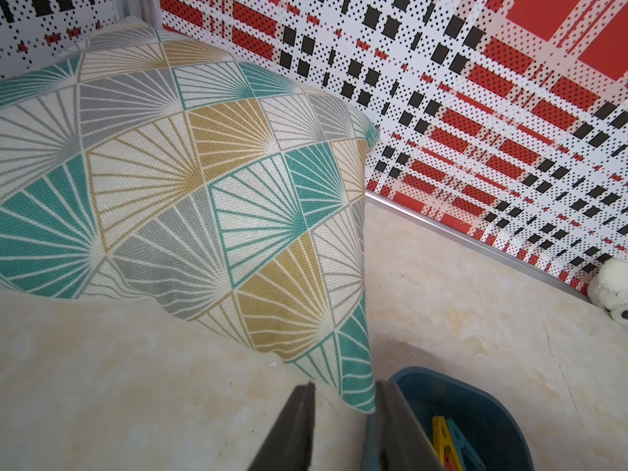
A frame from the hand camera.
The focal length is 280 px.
Aligning the TCP with the yellow clothespin at x=442, y=437 requires a shift to the right.
Aligning the TCP with the patterned pillow at x=150, y=169 requires a shift to the left.
